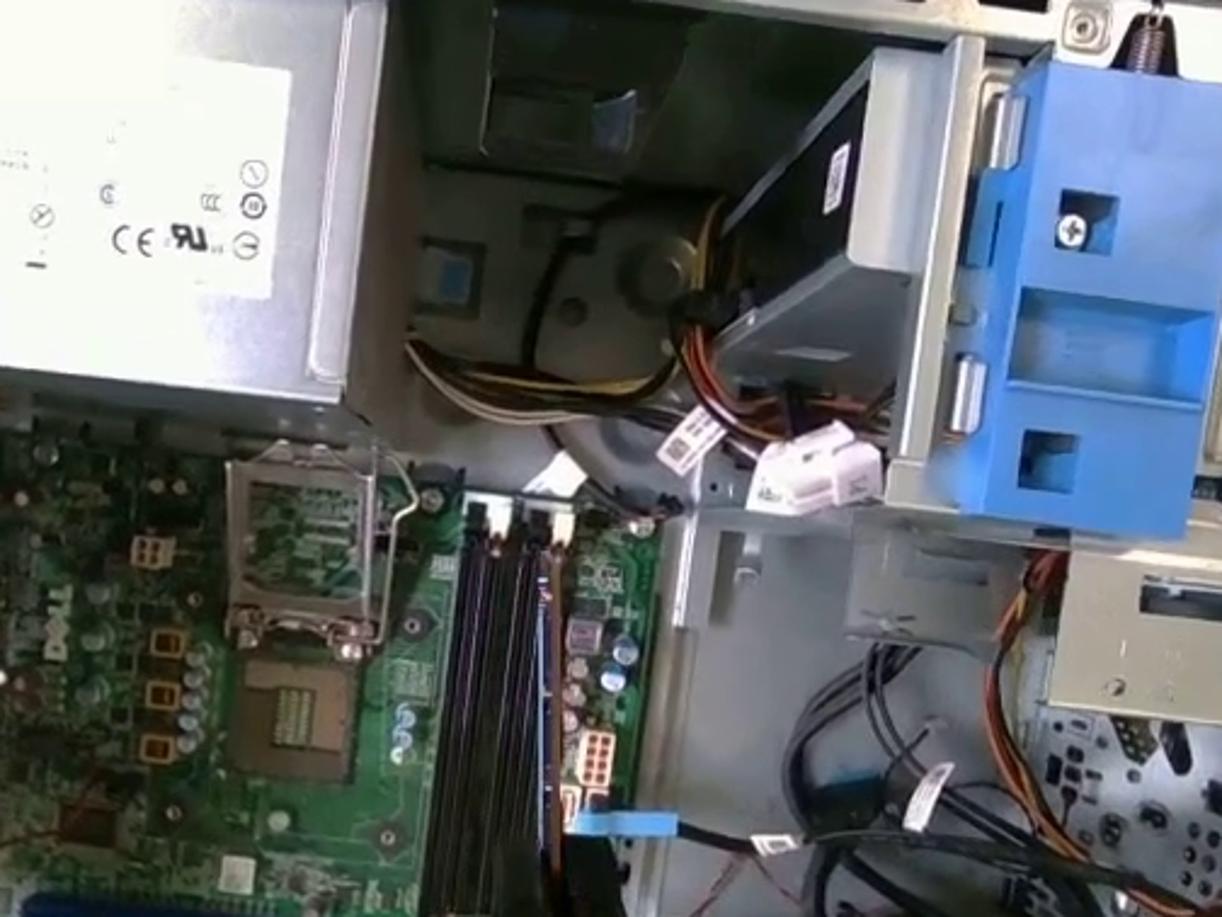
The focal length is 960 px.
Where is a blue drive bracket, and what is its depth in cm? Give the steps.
Location: (1101, 221)
Edge pixels: (1055, 525), (1126, 74)
Apparent size = √((1126 - 1055)² + (525 - 74)²) = 457 px
Actual size ≈ 8.1 cm
Distance = focal length · actual size / apparent size = 960 · 8.1 / 457 = 17.0 cm
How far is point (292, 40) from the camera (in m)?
0.178
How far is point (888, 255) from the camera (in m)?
0.181
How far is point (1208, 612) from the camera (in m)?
0.184
